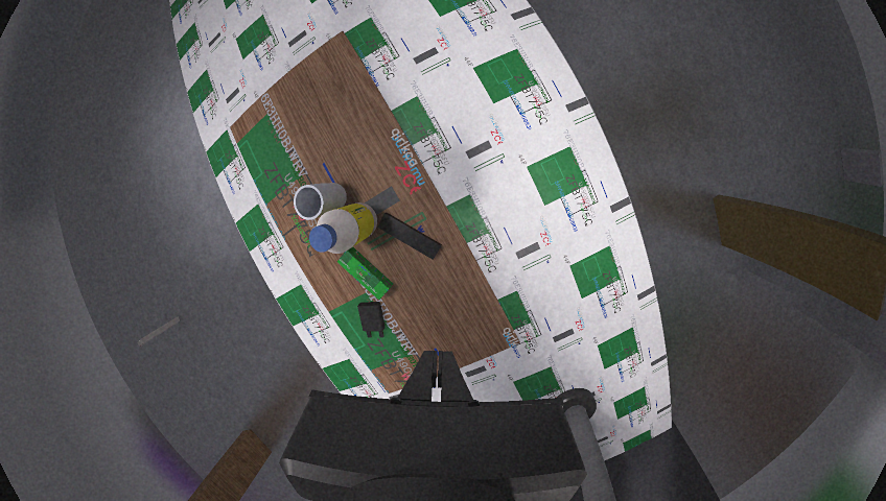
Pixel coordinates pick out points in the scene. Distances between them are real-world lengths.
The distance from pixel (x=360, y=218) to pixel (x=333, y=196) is 5.4 centimetres.
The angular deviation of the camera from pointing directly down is 16 degrees.
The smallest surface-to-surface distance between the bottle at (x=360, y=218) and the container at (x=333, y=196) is 0.6 centimetres.
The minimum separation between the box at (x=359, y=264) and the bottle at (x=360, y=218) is 1.5 centimetres.
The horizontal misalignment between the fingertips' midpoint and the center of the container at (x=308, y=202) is 20.5 centimetres.
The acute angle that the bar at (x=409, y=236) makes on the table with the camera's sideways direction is 30 degrees.
